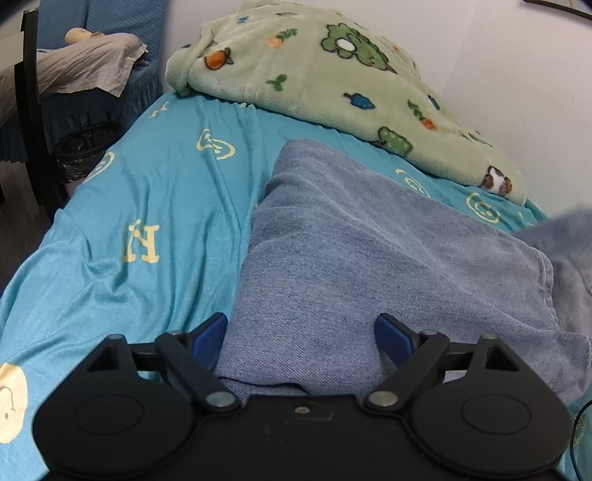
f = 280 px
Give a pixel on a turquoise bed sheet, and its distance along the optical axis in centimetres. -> (148, 207), 22.5 cm
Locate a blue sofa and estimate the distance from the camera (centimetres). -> (137, 92), 58.7 cm
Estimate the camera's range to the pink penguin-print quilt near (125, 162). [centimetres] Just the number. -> Not visible.
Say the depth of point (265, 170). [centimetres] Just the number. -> 30.6
